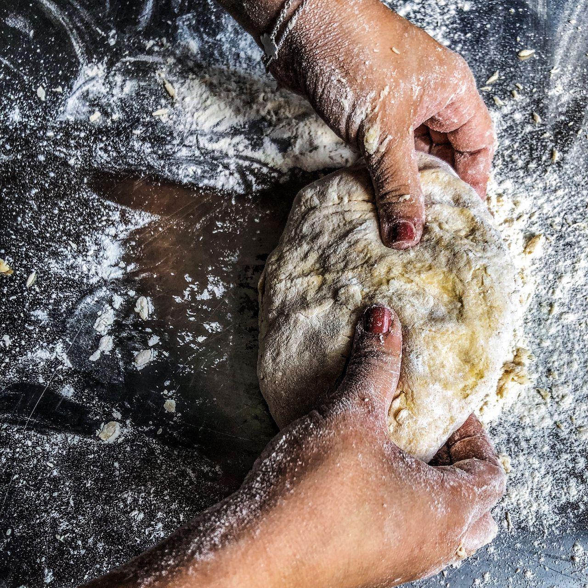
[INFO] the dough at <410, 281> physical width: 145 millimeters.
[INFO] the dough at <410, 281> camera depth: 391 millimeters.
